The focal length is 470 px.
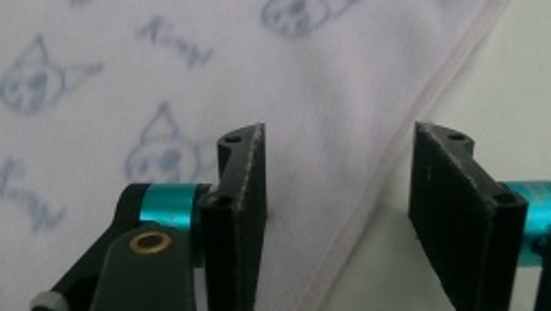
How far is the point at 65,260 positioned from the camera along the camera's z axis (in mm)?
105

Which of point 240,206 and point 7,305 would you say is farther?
point 7,305

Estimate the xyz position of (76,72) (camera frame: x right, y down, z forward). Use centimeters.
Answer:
(-5.8, -2.4, 13.8)

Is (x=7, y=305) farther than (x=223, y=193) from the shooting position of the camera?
Yes

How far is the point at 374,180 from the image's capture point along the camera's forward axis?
9.9 centimetres

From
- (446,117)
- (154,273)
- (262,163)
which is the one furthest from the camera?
(446,117)

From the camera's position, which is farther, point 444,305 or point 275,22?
point 275,22

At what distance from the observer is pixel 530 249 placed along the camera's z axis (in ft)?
0.236

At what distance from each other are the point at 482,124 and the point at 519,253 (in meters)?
0.055

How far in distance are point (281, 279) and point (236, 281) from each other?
0.075ft

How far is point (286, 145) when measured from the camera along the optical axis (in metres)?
0.109

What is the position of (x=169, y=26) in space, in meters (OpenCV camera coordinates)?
(-0.032, -0.039, 0.141)

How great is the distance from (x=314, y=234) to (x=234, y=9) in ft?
0.252

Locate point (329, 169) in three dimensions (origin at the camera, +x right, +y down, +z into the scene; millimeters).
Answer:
(12, 3, 103)

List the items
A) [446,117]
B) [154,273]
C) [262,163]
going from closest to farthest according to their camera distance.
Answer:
[154,273] < [262,163] < [446,117]

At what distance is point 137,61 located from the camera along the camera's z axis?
135mm

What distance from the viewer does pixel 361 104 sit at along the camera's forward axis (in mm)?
110

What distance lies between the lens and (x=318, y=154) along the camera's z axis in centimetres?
10.5

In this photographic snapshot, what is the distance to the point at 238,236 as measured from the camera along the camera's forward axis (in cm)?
7.2

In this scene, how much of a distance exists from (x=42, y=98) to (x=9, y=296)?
5.7cm

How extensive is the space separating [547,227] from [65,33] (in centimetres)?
14.2

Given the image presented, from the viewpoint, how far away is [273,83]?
12.1 cm

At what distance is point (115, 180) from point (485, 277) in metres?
0.084
